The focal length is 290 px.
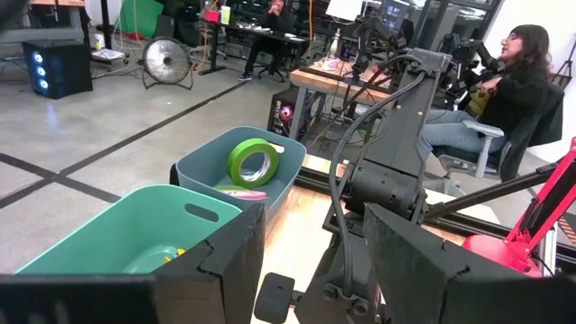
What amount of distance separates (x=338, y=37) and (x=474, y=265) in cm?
249.6

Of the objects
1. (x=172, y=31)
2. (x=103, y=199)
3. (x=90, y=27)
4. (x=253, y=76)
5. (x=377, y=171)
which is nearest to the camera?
(x=377, y=171)

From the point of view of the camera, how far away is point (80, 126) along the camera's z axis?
241.3cm

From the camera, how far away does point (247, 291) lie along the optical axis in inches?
3.10

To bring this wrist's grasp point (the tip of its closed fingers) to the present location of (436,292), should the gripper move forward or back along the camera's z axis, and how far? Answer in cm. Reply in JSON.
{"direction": "back", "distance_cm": 4.6}

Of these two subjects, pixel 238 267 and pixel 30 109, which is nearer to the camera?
pixel 238 267

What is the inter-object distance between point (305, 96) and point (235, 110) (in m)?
1.57

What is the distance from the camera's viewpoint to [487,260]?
65mm

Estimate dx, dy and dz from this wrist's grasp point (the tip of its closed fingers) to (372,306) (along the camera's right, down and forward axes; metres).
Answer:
(0.052, 0.089, 0.111)

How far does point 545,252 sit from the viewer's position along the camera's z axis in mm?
574

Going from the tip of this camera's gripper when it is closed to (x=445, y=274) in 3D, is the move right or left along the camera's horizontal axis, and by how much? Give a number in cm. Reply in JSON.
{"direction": "right", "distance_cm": 2.2}

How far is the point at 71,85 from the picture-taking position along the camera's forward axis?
2857mm

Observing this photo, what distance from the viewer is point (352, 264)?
0.22 metres

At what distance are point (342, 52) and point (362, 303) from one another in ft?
7.89

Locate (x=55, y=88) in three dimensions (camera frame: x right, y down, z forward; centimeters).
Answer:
(-222.2, -72.2, 273.0)

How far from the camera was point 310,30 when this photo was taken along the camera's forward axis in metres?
3.54

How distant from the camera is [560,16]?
10.832 feet

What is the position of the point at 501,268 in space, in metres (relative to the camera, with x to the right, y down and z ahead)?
(0.045, 0.022, 0.062)

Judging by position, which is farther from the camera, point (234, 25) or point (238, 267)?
point (234, 25)

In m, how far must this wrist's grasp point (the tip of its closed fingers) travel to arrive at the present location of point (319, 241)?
0.49

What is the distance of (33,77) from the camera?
2.70m

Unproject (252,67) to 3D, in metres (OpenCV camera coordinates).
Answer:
(-0.565, -1.461, 4.391)

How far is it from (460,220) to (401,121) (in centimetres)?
53.7

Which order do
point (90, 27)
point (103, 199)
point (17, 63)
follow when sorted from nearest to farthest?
point (103, 199), point (17, 63), point (90, 27)

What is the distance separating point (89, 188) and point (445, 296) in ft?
7.04

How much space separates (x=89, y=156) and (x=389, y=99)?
233.8 cm

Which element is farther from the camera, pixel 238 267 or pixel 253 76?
pixel 253 76
